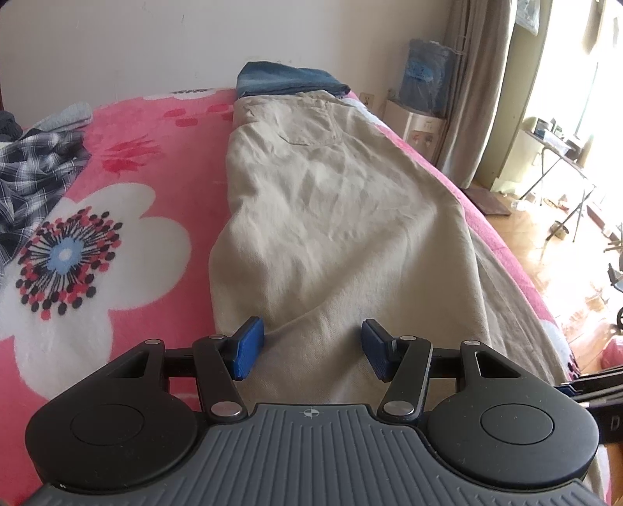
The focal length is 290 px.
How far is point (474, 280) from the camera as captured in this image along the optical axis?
0.597ft

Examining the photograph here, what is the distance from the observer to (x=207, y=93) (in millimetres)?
572

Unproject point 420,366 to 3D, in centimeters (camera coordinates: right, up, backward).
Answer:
(3.2, -3.5, -7.9)

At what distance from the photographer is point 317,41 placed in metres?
1.184

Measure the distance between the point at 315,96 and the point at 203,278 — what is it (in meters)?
0.415

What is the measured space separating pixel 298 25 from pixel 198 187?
1353 mm

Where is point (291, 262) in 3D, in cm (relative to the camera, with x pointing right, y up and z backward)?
(-1.6, -0.6, -18.4)

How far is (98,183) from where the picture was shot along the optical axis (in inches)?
10.63

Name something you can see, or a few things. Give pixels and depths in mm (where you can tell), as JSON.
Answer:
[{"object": "beige trousers", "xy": [342, 217], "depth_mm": 238}, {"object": "plaid shirt", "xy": [35, 175]}]

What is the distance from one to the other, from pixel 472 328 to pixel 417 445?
0.122 meters

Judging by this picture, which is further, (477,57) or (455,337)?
(477,57)

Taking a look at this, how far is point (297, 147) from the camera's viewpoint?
12.32 inches

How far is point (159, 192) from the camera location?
0.882ft

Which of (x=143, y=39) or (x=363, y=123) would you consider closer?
(x=363, y=123)

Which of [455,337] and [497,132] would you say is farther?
[497,132]

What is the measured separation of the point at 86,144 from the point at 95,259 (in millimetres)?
326

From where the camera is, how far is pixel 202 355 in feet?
0.278

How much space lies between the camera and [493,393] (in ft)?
0.199
